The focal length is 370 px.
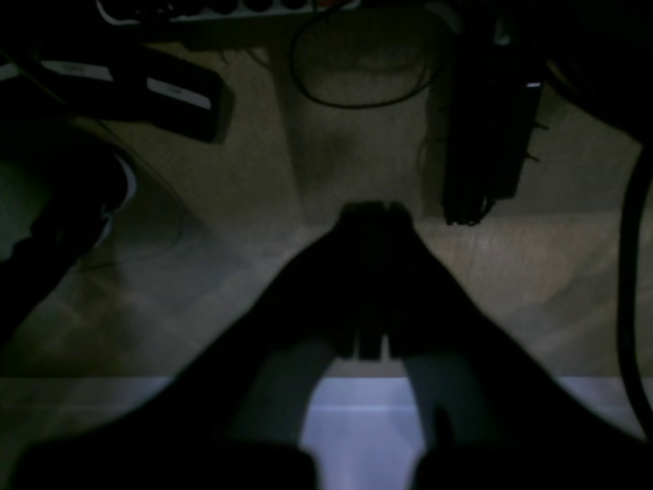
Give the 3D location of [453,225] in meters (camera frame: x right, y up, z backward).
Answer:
(0.258, 0.039, -0.725)

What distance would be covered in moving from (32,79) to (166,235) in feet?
1.07

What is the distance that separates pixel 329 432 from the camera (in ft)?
3.52

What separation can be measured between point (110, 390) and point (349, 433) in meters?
0.75

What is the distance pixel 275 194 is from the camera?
2.287 feet

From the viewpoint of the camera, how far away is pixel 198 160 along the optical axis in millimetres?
672

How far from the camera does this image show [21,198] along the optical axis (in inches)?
30.27

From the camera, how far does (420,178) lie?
653 mm

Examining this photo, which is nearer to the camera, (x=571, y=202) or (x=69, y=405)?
(x=571, y=202)

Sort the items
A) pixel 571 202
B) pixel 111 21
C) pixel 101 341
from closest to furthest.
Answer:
pixel 111 21 < pixel 571 202 < pixel 101 341

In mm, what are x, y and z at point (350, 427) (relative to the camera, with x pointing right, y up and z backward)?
(73, -533, -1069)

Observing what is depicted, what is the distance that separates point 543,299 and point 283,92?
2.493 ft

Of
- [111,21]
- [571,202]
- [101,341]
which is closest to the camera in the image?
[111,21]

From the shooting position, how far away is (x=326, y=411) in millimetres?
1103

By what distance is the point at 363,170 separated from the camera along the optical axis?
65.0 cm

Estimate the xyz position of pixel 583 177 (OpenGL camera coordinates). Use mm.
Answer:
(482, 126, -646)

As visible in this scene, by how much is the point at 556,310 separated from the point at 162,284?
0.97 metres

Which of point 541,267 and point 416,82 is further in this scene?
point 541,267

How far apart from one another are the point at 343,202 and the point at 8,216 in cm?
67.6

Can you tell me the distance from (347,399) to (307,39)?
957mm

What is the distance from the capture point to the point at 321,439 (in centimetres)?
106.7

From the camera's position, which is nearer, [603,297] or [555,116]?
[555,116]

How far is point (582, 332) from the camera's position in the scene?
0.93 m
